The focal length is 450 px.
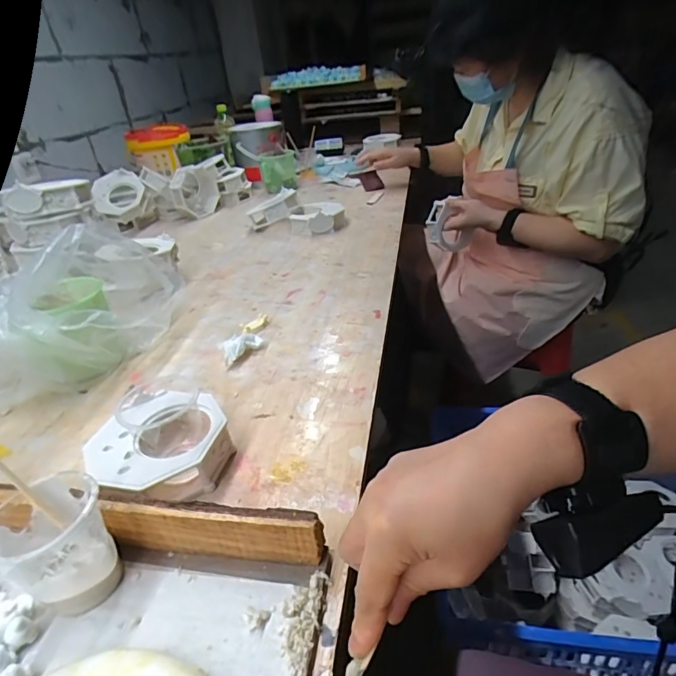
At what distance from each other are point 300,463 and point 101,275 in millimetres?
483

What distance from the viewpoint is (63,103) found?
1.487 meters

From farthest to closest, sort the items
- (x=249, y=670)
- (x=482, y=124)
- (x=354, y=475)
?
(x=482, y=124)
(x=354, y=475)
(x=249, y=670)

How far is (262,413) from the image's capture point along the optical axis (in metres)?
0.465

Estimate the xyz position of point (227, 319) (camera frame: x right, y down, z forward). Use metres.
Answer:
(-0.158, -0.026, 0.649)

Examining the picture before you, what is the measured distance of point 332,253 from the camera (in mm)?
833

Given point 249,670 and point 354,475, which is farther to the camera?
point 354,475

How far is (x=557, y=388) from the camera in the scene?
25.5 cm

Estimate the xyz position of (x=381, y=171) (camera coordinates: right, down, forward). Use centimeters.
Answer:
(11.4, -43.4, 117.9)

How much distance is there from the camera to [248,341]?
1.841ft

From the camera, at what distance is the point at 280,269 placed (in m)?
0.784

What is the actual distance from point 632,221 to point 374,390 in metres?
0.672

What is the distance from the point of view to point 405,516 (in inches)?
8.94

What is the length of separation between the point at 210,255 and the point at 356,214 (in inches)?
13.40

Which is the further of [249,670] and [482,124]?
[482,124]

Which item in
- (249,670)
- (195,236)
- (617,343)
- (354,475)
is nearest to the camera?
(249,670)

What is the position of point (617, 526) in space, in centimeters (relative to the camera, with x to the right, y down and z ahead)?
(15.5, 10.5, 25.1)

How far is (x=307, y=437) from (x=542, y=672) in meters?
0.289

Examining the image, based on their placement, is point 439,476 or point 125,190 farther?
point 125,190

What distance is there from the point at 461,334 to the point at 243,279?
56.4 cm

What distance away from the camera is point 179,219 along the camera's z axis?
3.624ft

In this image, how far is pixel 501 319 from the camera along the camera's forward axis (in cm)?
102.6

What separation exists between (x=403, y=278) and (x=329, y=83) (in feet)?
2.797
